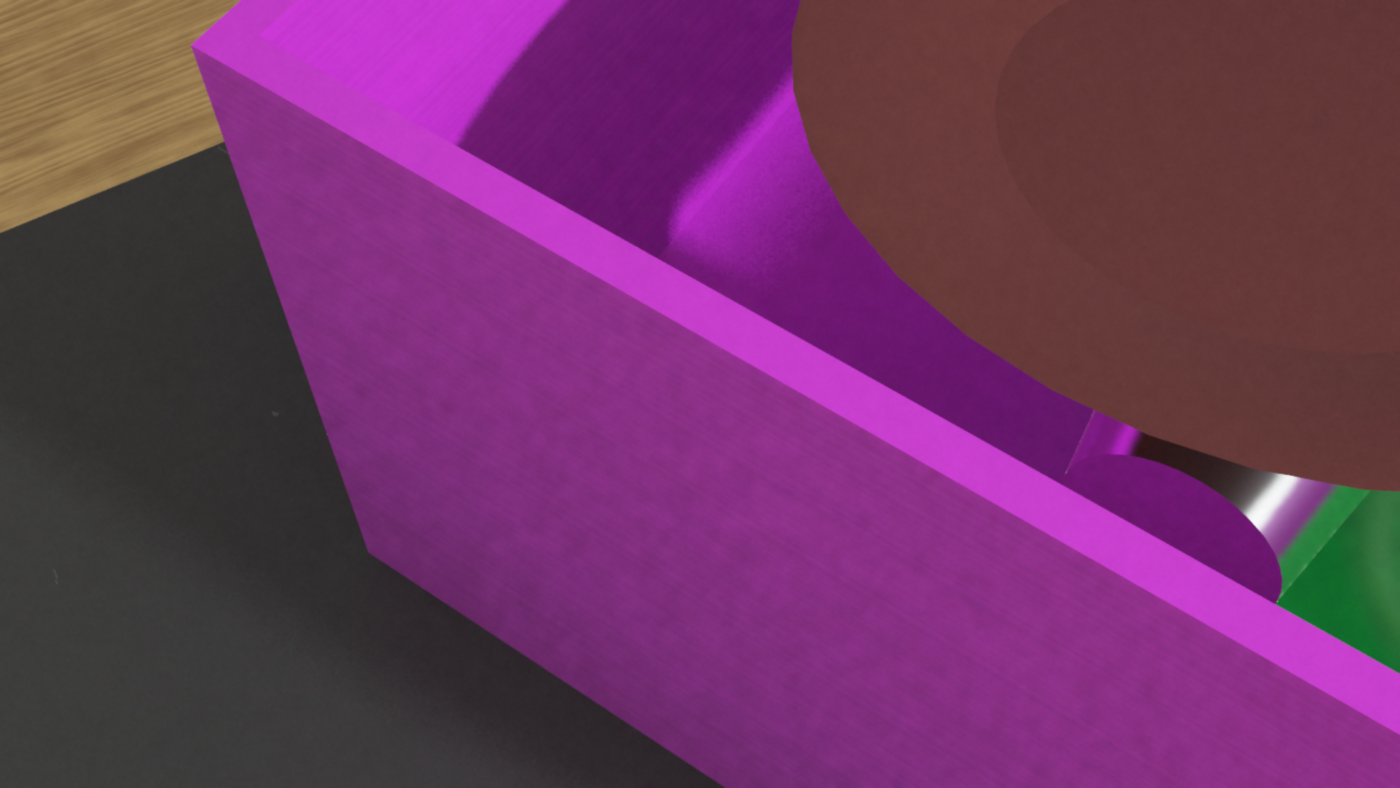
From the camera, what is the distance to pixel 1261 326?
0.379m

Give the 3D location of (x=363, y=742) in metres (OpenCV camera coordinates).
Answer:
(-0.095, 0.098, 0.519)

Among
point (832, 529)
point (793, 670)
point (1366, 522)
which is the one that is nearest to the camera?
point (832, 529)

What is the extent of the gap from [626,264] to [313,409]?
10.52 inches

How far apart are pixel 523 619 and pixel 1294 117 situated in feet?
0.788

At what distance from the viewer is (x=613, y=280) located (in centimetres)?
33.3

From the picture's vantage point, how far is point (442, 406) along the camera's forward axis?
427 mm

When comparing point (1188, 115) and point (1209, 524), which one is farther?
point (1188, 115)

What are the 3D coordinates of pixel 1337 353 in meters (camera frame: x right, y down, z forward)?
(0.130, -0.008, 0.375)

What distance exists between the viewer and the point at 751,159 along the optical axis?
626mm

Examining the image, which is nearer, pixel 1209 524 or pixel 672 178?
pixel 1209 524

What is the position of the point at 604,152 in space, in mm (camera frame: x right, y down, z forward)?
(-28, -70, 530)

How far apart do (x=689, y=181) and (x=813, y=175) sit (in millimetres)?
50

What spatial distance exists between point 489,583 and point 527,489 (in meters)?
0.078

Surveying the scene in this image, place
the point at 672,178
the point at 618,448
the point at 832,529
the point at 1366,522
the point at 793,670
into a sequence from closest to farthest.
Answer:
the point at 832,529
the point at 618,448
the point at 793,670
the point at 1366,522
the point at 672,178

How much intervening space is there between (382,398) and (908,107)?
0.145 m

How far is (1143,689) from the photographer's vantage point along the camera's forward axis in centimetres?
32.5

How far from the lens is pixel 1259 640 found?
295 millimetres

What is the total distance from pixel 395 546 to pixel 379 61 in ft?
0.561

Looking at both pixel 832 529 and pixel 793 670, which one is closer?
pixel 832 529

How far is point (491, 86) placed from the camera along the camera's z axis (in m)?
0.455

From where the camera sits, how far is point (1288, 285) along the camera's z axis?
15.27 inches

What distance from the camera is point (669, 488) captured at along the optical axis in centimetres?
38.4
